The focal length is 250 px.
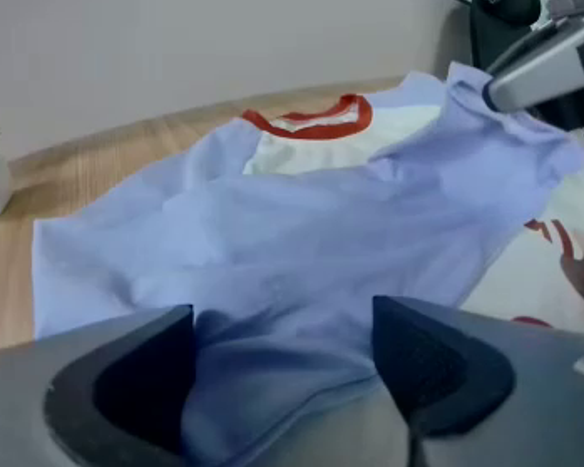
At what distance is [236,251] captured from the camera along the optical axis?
13.5cm

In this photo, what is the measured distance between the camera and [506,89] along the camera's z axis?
4.61 inches

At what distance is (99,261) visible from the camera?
0.409ft

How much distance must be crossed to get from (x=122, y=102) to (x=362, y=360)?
0.371 metres

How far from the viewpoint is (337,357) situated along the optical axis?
105 mm

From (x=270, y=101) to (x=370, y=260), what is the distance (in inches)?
12.49

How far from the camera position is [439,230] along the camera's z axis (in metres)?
0.129

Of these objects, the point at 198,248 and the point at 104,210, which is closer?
the point at 198,248

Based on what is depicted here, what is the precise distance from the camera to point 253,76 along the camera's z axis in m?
0.340

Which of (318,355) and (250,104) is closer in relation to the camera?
(318,355)

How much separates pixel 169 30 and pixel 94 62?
0.340 feet

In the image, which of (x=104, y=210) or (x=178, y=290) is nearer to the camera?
(x=178, y=290)

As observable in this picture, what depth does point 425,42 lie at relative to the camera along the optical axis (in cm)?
50.5

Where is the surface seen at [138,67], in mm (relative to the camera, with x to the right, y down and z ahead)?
(-197, -203, 243)

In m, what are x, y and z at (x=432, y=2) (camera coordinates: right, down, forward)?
(0.372, -0.560, 0.426)

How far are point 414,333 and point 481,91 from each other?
0.168m

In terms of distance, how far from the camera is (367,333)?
102 millimetres

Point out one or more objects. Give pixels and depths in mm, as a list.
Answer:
- grey partition [154,27]: 220 mm
